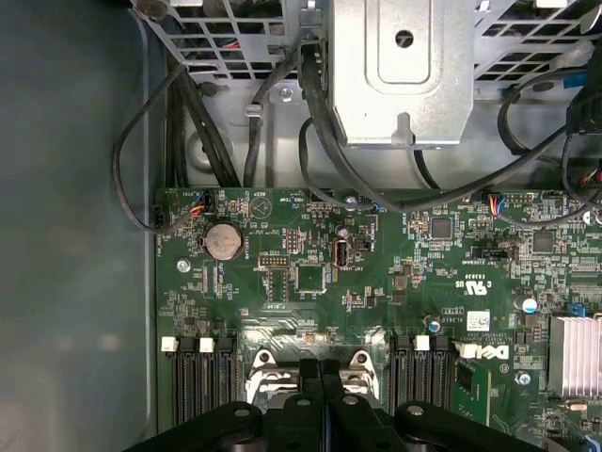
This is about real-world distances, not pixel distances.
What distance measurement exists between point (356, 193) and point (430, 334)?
90mm

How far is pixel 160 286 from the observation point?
21.3 centimetres

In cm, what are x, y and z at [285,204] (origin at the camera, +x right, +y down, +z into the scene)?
(-0.7, -1.4, 21.1)

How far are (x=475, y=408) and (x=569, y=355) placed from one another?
0.064 m

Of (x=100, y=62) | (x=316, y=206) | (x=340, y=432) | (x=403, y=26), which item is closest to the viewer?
(x=340, y=432)

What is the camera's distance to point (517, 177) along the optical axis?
220 millimetres

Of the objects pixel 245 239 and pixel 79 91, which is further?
pixel 245 239

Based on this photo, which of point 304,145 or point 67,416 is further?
point 304,145

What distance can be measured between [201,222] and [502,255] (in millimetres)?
167

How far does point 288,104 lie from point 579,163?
0.585 feet

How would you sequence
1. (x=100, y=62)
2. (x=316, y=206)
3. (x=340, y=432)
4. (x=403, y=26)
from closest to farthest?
(x=340, y=432), (x=403, y=26), (x=100, y=62), (x=316, y=206)

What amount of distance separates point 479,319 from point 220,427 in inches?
6.63

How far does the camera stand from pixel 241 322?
0.213 m

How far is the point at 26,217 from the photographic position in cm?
11.6

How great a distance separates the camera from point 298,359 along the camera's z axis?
21.3 centimetres

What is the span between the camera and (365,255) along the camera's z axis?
211mm

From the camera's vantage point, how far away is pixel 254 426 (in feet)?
0.332

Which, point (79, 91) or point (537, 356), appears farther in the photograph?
point (537, 356)

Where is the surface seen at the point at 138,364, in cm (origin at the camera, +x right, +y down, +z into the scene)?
(-8.6, 7.2, 19.8)

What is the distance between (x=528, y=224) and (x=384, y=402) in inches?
5.07

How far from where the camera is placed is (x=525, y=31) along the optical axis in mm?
156

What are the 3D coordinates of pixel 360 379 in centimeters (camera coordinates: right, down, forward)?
(3.5, 8.3, 20.8)

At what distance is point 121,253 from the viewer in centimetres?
18.0
